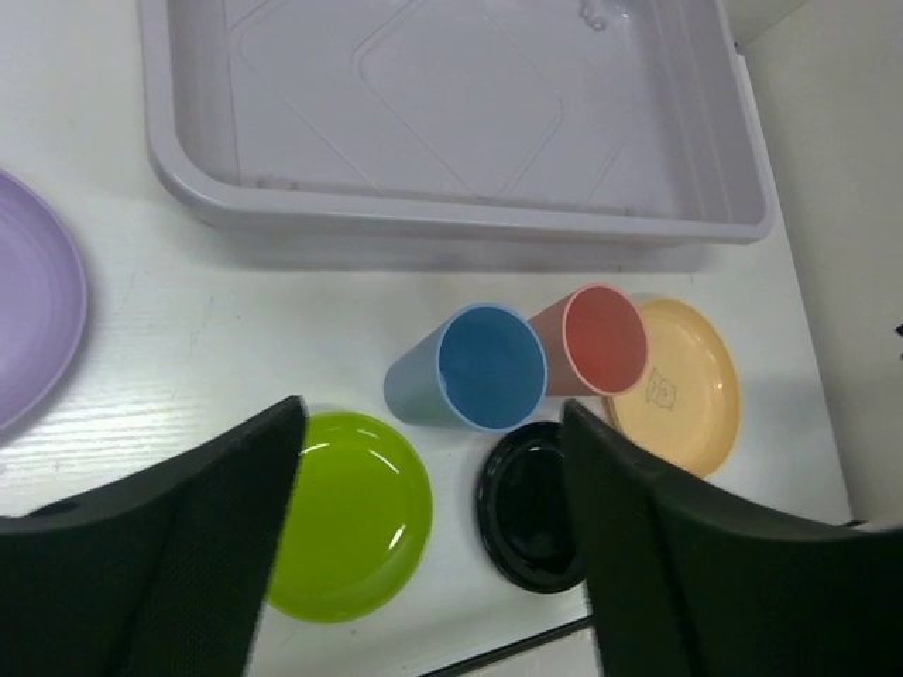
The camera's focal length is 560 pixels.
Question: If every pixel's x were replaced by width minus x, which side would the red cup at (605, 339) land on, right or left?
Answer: left

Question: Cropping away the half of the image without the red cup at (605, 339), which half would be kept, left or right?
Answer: right

